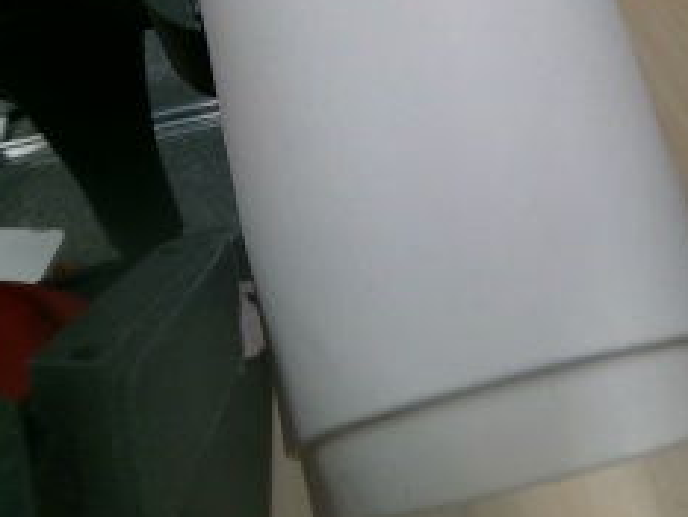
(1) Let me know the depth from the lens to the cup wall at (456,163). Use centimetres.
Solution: The depth is 8.3 cm.
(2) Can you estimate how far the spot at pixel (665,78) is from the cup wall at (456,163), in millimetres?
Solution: 285 mm or so.
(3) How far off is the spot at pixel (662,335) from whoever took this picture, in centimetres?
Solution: Somewhere near 7.8 cm.
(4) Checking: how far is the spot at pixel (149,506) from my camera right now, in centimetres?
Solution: Close to 7.3 cm.
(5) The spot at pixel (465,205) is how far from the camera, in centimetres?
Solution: The spot at pixel (465,205) sits about 8.2 cm away.
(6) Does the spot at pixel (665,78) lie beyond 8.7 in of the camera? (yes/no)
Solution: yes
